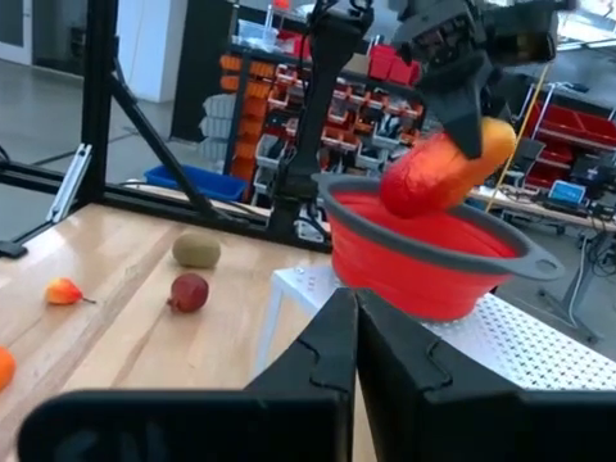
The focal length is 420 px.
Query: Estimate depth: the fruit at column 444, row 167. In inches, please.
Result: Roughly 13.4 inches from the viewpoint.
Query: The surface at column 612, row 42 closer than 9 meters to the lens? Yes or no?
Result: yes
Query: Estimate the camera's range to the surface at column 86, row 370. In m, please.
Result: It's about 0.400 meters away.
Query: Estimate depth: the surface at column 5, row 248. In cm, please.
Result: 54.8 centimeters or so.
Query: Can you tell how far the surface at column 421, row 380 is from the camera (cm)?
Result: Roughly 6.0 centimeters.
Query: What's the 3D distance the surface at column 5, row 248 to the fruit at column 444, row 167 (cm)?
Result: Approximately 56.0 centimeters.
